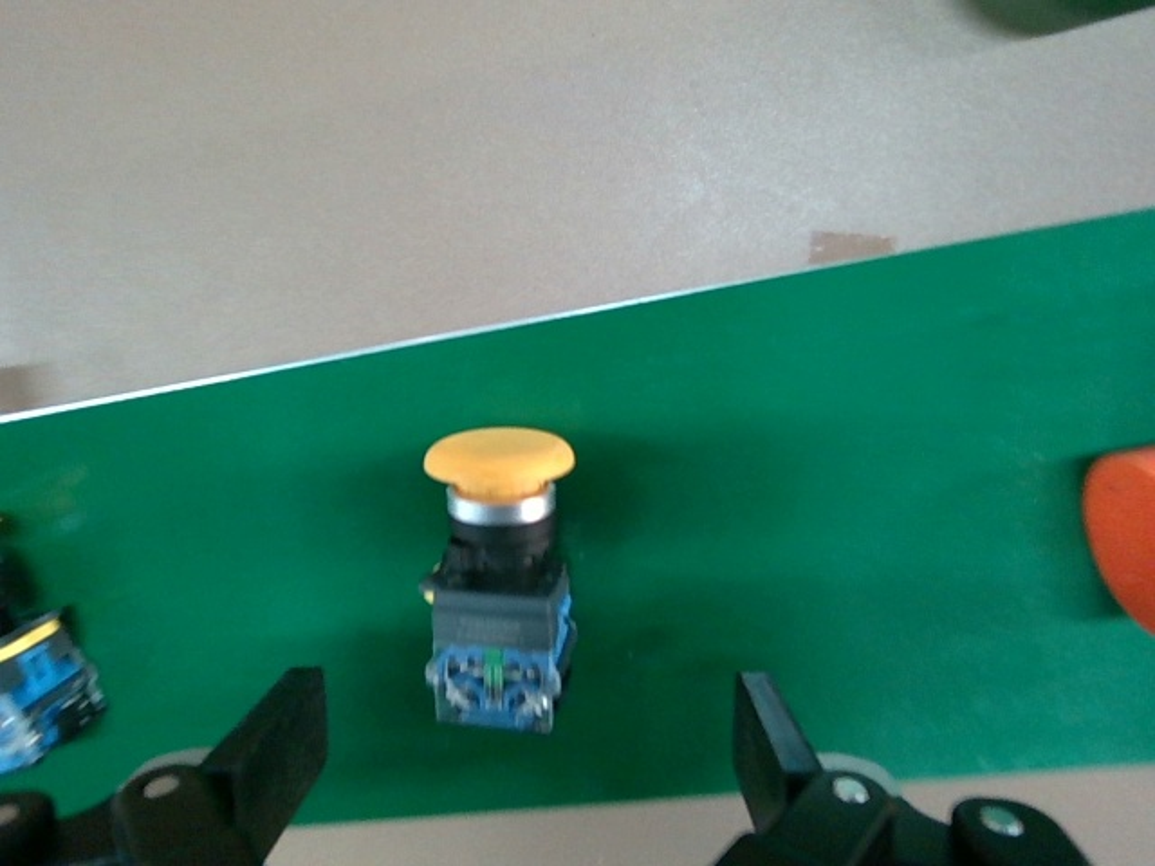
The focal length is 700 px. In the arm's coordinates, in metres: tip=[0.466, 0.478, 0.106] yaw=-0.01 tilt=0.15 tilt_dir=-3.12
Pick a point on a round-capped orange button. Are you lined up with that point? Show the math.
Round-capped orange button: pixel (497, 578)
Going straight down, the gripper lands at: (540, 678)
Offset right in the picture: about -0.011 m
Offset up in the picture: about 0.023 m
Picture right, in the arm's axes = (cos(yaw), sin(yaw)) = (cos(-0.01), sin(-0.01)) = (1.000, -0.010)
Picture up, in the arm's axes = (-sin(yaw), cos(yaw)) = (0.010, 1.000)
Move = offset right * picture right + offset up * picture up = -0.011 * (1.000, -0.010) + 0.023 * (0.010, 1.000) = (-0.011, 0.023) m
New position = tip + move = (0.466, 0.478) + (-0.011, 0.023) = (0.455, 0.501) m
Distance to move = sqrt((-0.011)^2 + 0.023^2) = 0.025 m
Lined up (within 0.02 m)? 0.025 >= 0.02, so no
